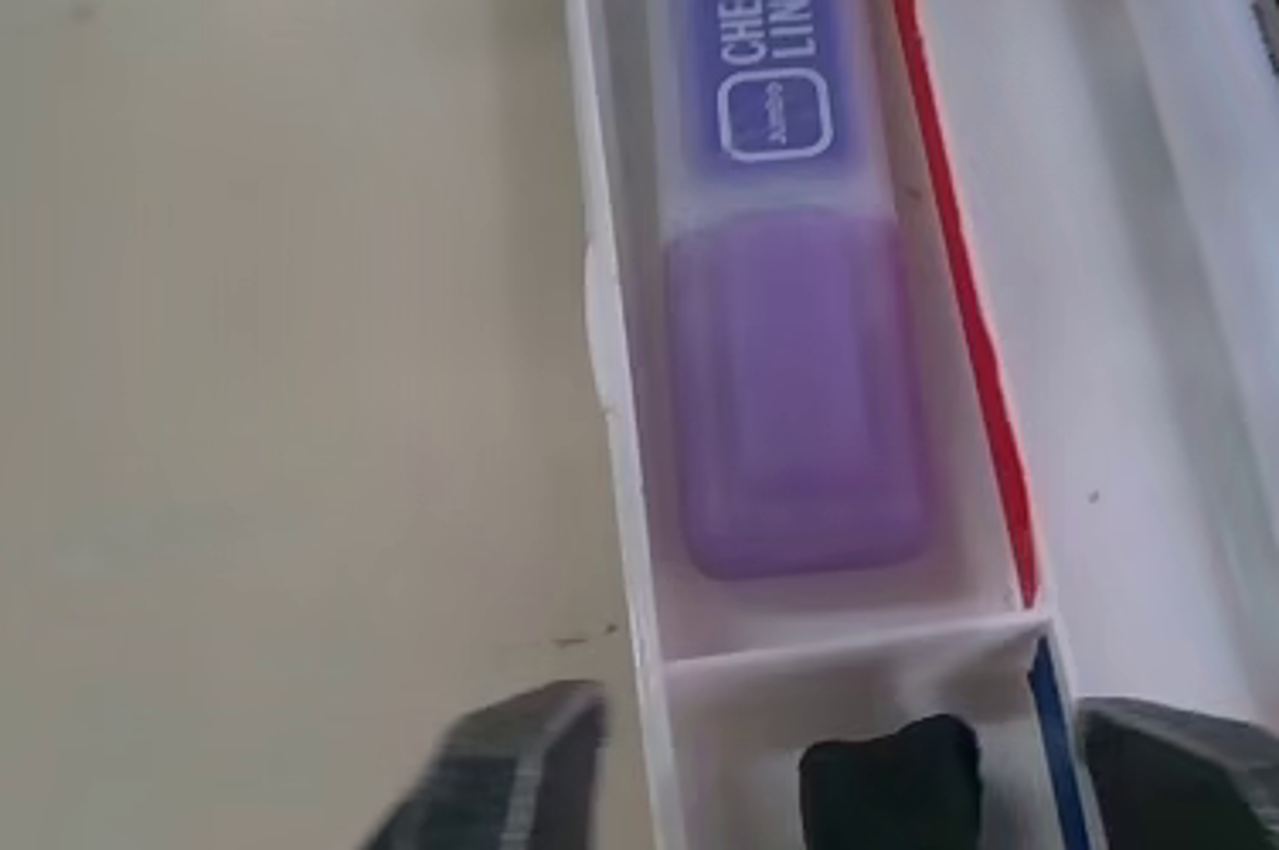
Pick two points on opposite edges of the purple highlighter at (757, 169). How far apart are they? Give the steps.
Physical size ≈ 2.3 cm
Edge pixels: (662, 179), (885, 156)
Apparent size = √((885 − 662)² + (179 − 156)²) = 224 px
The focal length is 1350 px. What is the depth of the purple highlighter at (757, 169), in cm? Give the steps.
Distance = focal length × physical size ÷ apparent size = 1350 × 2.3 ÷ 224 = 13.9 cm
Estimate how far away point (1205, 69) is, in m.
0.145
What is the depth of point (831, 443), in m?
0.126
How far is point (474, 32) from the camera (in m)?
0.162
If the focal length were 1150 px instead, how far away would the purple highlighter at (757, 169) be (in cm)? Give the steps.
Distance = focal length × physical size ÷ apparent size = 1150 × 2.3 ÷ 224 = 11.8 cm
